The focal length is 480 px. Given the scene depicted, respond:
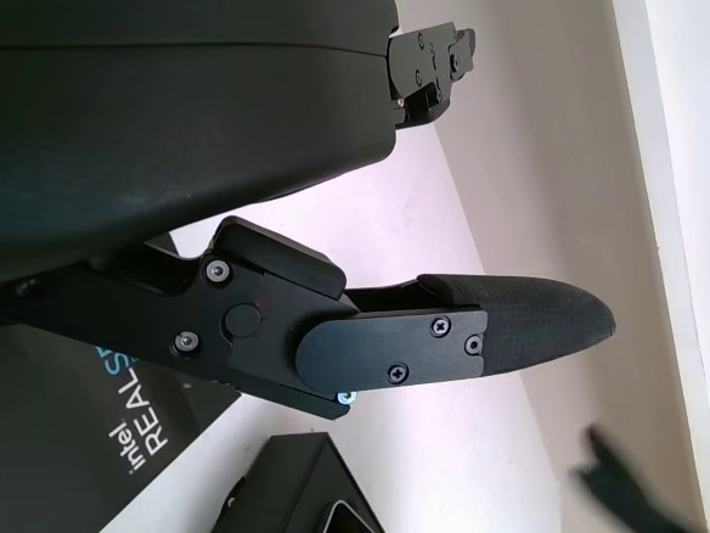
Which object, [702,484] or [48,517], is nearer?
[48,517]

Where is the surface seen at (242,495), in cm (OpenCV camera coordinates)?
(-3.9, 8.0, 16.7)

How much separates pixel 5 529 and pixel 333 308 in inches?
3.13

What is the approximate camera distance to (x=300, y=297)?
0.076 meters

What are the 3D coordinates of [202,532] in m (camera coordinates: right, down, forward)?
(-0.051, 0.089, 0.159)

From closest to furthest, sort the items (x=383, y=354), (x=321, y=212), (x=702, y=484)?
(x=383, y=354), (x=321, y=212), (x=702, y=484)

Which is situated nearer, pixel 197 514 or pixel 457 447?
pixel 197 514

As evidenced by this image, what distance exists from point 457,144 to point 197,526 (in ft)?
1.240

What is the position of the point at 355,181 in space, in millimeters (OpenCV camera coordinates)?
(0, -47, 266)

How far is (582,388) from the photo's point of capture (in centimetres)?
52.5

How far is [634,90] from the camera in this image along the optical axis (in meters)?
0.335

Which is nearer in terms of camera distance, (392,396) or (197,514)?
(197,514)

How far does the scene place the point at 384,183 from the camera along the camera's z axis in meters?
0.297

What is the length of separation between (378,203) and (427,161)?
0.096 metres

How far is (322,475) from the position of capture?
16.8 centimetres

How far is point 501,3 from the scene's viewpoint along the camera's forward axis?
36.1 centimetres

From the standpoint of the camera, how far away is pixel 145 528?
14.2 cm

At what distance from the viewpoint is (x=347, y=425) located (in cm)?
23.8

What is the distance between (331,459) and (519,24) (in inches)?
13.65

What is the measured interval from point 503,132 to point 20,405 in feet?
1.322

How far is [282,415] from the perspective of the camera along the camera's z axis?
19.9 cm

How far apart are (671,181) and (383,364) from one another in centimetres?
36.8

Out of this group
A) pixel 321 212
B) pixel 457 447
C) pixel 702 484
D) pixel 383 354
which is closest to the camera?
pixel 383 354
